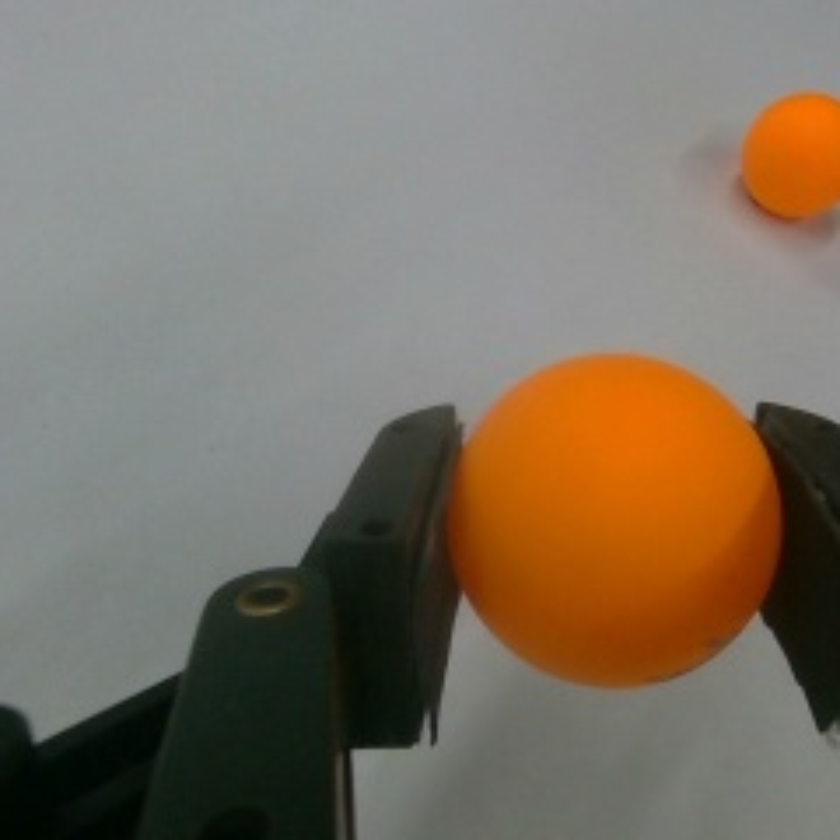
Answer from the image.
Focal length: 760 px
**Question:** How wide is the orange ball at (x=617, y=491) from the gripper's point of view (centimetres)?
**Answer:** 3.5

